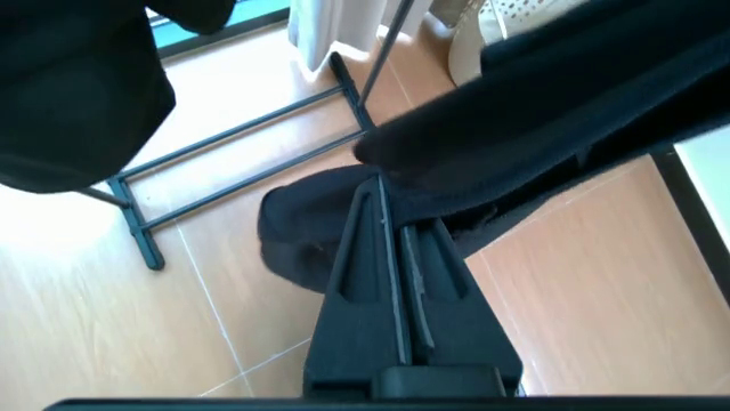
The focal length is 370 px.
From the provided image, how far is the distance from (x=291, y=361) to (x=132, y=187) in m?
0.677

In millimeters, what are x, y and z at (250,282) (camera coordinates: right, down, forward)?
(-317, 225, 1084)

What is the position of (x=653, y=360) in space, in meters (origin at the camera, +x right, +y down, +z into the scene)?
(1.028, 0.543, 1.284)

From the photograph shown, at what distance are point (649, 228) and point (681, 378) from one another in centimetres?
52.8

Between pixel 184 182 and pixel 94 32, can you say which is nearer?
pixel 94 32

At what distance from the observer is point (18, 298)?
979 mm

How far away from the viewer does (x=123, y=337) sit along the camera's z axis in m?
1.001

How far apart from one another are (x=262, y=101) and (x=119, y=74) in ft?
2.707

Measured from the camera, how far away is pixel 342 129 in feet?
3.966

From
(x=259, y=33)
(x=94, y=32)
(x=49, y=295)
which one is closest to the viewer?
(x=94, y=32)

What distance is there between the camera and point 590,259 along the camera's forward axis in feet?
4.324

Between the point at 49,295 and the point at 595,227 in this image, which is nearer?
the point at 49,295

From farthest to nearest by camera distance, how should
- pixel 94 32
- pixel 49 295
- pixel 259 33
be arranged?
pixel 259 33 → pixel 49 295 → pixel 94 32

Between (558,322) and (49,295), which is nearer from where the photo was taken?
(49,295)

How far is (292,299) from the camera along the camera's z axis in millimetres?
1096

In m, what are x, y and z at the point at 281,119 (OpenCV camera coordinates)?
(-0.248, -0.272, 1.182)

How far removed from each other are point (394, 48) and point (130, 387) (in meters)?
1.295

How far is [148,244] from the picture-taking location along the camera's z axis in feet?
3.386

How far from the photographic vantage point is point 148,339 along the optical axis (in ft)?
3.314

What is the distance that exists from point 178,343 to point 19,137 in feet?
2.771

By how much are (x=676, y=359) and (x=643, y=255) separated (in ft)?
1.221

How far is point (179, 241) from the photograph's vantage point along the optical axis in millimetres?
1072

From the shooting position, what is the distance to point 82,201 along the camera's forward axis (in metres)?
1.047
